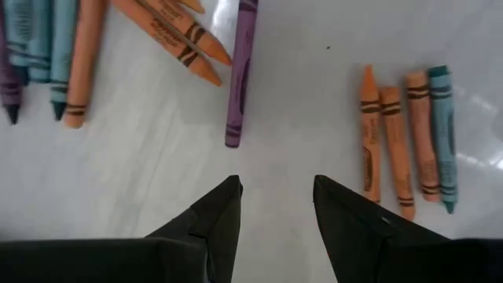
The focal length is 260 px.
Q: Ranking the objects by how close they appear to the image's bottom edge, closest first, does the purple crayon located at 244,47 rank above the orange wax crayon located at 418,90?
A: no
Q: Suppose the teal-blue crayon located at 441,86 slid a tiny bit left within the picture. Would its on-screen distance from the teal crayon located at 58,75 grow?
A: no
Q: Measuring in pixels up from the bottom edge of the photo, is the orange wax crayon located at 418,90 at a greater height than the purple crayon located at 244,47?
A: no
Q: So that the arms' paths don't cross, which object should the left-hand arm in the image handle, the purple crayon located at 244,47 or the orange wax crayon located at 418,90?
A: the purple crayon
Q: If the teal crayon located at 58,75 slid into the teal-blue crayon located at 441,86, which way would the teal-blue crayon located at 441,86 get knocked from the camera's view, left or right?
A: right
